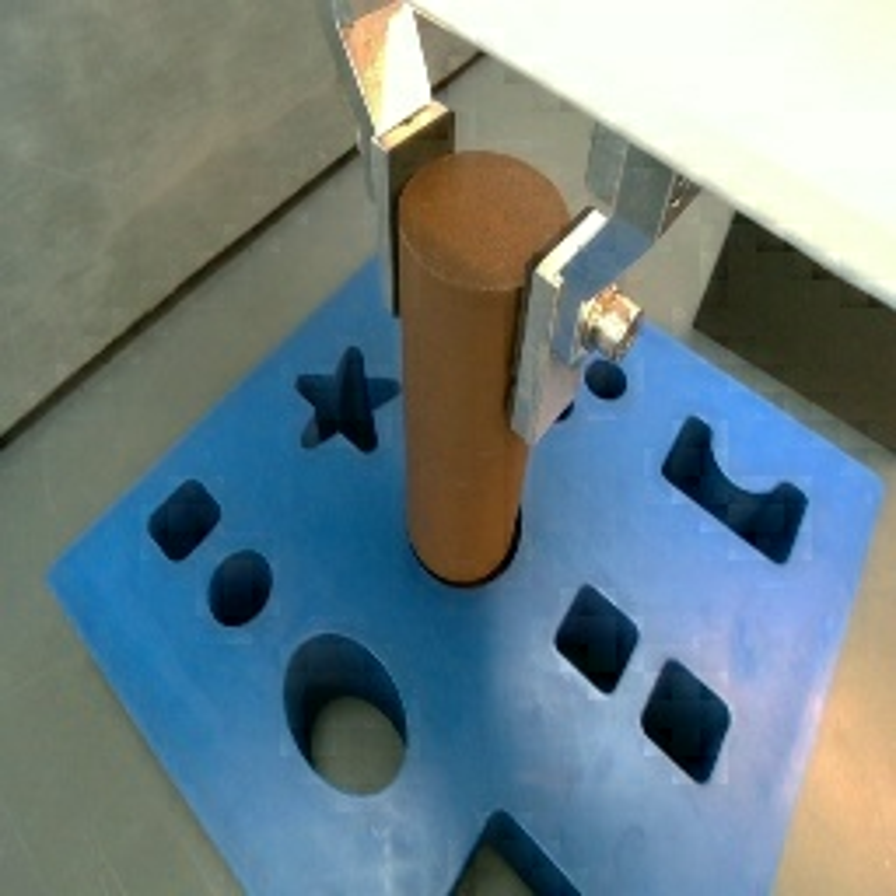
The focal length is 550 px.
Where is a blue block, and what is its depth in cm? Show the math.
Location: (635, 705)
Opposite edges: (88, 531), (823, 689)
Span in pixels = sqrt((823 - 88)^2 + (689 - 531)^2) = 752 px
True span ≈ 25.8 cm
Depth = focal length * true span / span in pixels = 550 * 25.8 / 752 = 18.9 cm
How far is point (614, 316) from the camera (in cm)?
11.6
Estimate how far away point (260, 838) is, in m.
0.16
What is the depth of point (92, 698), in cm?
22.2
